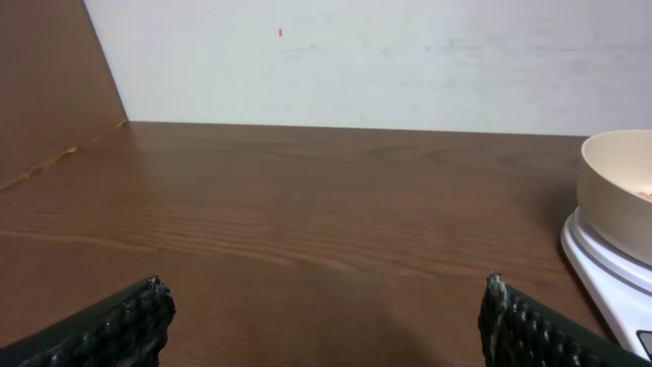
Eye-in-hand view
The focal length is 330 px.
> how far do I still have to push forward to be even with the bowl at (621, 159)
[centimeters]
Estimated 24.2 centimeters.
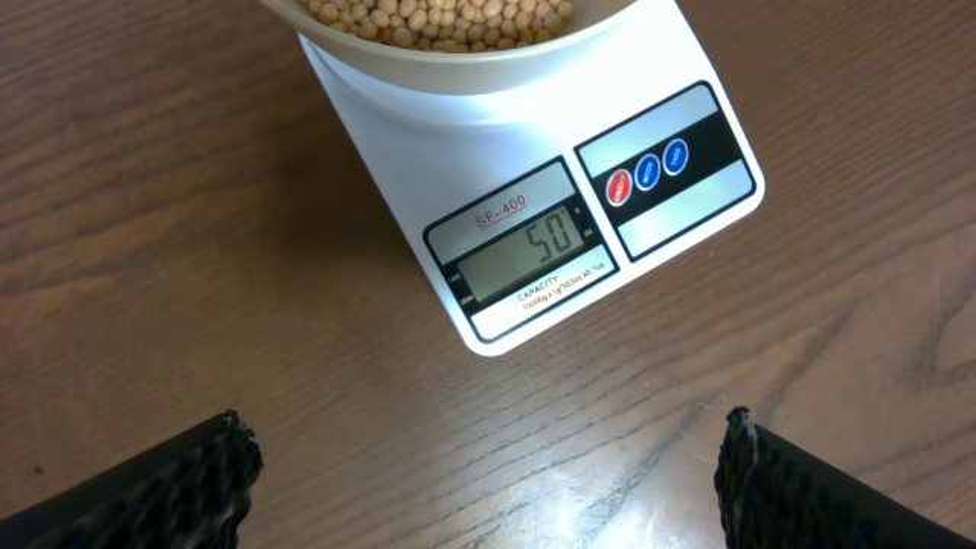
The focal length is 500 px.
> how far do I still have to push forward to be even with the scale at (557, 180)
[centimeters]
Estimated 13.8 centimeters.
